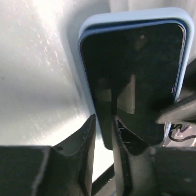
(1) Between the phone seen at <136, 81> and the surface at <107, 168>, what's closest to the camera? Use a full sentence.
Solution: Out of the phone seen at <136, 81> and the surface at <107, 168>, closest to the camera is the phone seen at <136, 81>.
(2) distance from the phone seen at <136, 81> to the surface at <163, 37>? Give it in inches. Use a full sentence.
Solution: The segment joining the phone seen at <136, 81> and the surface at <163, 37> has a length of 1.6 inches.
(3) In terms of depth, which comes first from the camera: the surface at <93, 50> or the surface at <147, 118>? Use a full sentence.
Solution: Between the surface at <93, 50> and the surface at <147, 118>, the lens is nearest to the surface at <93, 50>.
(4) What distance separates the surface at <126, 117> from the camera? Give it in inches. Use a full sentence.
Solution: The scene depth at the surface at <126, 117> is 5.9 inches.
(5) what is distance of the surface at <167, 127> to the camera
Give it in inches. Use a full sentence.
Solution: The z-distance from the camera to the surface at <167, 127> is 6.6 inches.
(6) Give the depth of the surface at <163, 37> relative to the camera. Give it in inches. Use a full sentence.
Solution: In camera coordinates, the surface at <163, 37> has a depth of 3.9 inches.
